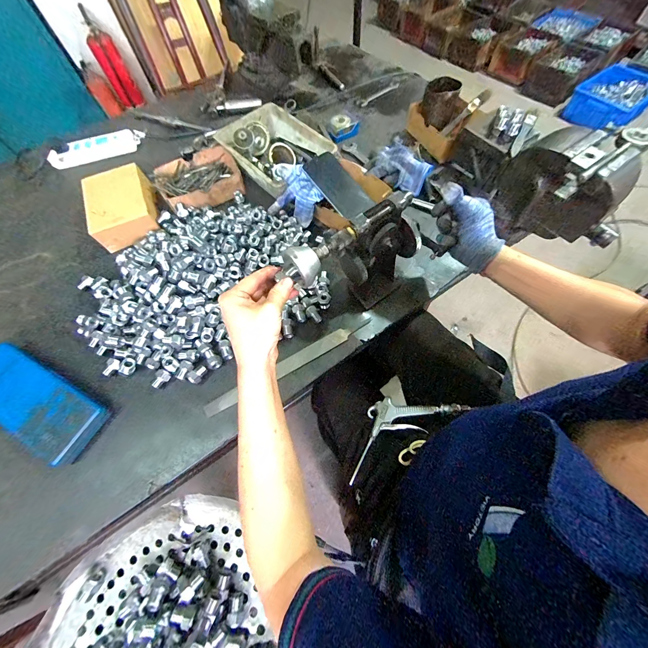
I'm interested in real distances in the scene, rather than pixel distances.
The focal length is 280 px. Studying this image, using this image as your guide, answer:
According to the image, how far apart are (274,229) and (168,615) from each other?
604 millimetres

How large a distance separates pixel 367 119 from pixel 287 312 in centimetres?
60.2

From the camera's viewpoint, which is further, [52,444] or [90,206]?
[90,206]

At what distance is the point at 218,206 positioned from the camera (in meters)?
0.643

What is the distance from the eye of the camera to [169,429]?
432 millimetres

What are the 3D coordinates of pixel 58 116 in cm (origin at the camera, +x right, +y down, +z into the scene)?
(-150.6, -117.7, 159.3)

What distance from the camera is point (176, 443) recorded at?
42.6cm

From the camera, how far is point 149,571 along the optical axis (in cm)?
38.2

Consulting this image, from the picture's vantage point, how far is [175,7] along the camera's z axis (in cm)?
126.8

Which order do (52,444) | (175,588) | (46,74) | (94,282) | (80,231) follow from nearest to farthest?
(175,588) < (52,444) < (94,282) < (80,231) < (46,74)

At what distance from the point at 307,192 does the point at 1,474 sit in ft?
2.178

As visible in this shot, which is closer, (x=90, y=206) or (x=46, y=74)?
(x=90, y=206)

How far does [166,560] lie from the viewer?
1.282 feet

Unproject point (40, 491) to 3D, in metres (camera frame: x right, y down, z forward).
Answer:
(-0.385, 0.228, 0.382)

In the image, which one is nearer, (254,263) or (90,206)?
(254,263)

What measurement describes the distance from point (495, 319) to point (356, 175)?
858 millimetres

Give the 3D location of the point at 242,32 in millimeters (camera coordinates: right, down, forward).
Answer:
(-240, -858, 827)

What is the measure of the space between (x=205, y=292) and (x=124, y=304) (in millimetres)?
125

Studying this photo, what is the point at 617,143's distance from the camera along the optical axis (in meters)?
0.466

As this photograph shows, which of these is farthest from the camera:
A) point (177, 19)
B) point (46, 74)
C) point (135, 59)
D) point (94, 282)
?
point (135, 59)

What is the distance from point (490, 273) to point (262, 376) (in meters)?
0.361

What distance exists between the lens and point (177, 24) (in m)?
1.303

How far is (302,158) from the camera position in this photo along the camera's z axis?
0.647 meters
